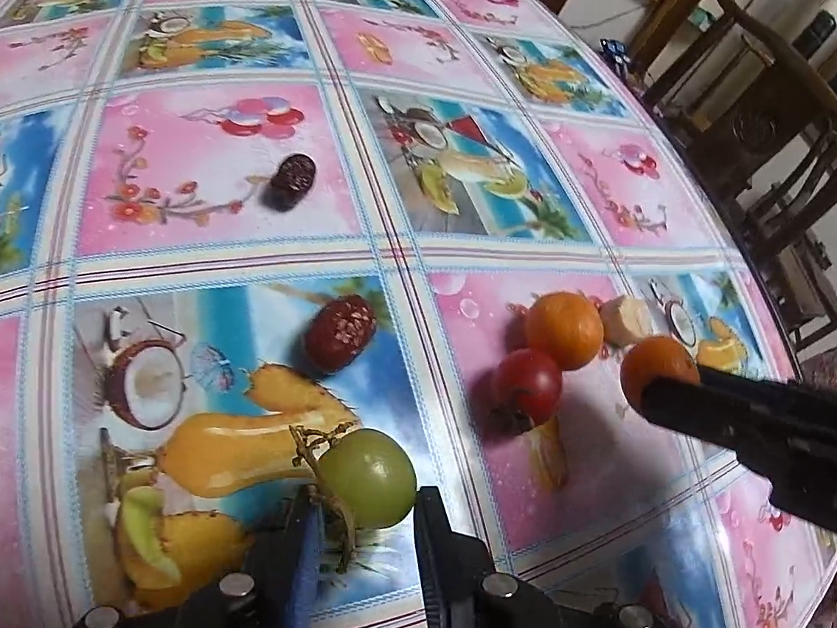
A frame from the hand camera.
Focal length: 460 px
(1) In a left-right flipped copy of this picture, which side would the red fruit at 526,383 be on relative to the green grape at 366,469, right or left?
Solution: left
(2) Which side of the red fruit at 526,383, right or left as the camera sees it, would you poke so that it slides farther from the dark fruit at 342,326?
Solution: left
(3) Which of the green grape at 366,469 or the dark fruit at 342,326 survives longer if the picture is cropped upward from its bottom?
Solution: the dark fruit
